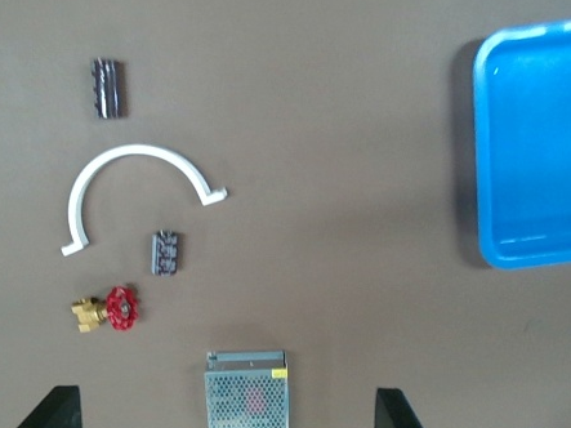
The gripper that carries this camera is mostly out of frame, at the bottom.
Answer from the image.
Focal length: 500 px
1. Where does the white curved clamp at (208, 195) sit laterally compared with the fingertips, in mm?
left 48mm
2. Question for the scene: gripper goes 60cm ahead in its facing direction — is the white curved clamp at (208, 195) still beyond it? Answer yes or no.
no
